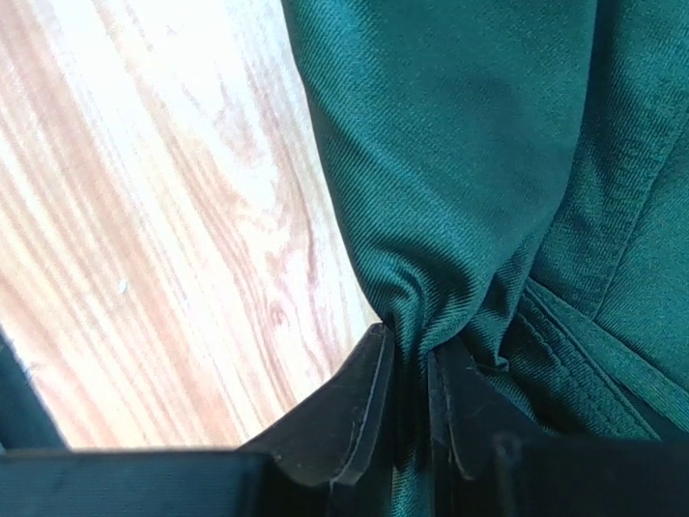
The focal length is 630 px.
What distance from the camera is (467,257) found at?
4.88 inches

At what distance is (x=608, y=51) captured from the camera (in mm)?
129

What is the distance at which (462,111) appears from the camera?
0.122m

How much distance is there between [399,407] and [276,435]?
38 millimetres

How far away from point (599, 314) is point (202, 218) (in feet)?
0.332

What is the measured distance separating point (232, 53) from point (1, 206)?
7.3cm

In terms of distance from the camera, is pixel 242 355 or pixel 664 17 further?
pixel 242 355

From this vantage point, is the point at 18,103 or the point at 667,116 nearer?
the point at 667,116

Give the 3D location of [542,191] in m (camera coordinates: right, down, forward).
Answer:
(0.042, -0.014, 0.130)

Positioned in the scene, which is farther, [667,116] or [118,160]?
[118,160]

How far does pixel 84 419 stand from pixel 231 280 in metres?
0.062

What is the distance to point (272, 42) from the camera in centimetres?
14.5

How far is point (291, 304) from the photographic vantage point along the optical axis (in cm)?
16.1

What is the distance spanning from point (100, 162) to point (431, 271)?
8.8 centimetres

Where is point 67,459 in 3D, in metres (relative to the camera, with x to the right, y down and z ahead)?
(-0.015, 0.011, 0.036)

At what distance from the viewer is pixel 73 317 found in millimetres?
173

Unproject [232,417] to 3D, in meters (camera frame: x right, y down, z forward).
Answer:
(-0.030, 0.044, 0.173)

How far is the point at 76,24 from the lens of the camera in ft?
0.500

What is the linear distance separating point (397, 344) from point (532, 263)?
0.139ft

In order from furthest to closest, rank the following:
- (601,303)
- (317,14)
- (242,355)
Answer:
1. (242,355)
2. (601,303)
3. (317,14)

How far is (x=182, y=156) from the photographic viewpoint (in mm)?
156

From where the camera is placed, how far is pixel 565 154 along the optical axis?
0.130 metres

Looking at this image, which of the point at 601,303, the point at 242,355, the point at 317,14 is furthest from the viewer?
the point at 242,355
